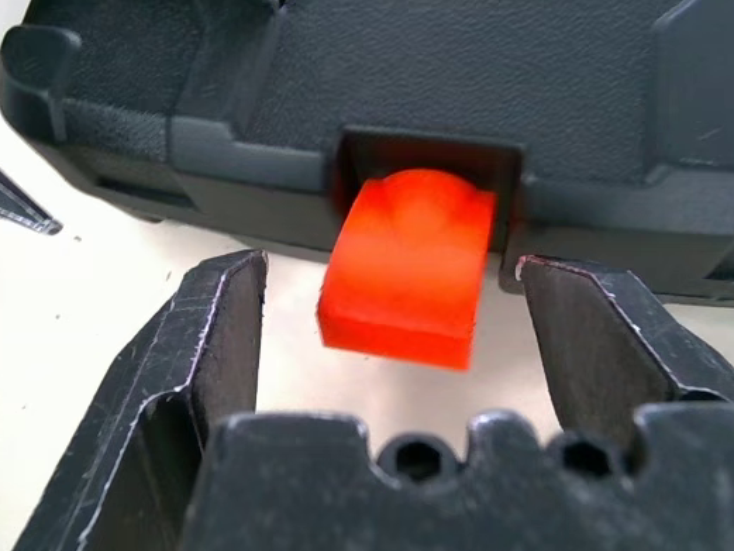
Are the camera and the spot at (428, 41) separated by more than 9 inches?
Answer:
no
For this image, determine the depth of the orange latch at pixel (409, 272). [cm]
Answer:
10.2 centimetres
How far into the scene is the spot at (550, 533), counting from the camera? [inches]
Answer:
1.9 inches
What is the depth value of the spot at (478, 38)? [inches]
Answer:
4.3 inches
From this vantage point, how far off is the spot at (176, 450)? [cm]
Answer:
6.4 centimetres
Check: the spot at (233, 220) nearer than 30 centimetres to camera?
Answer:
yes
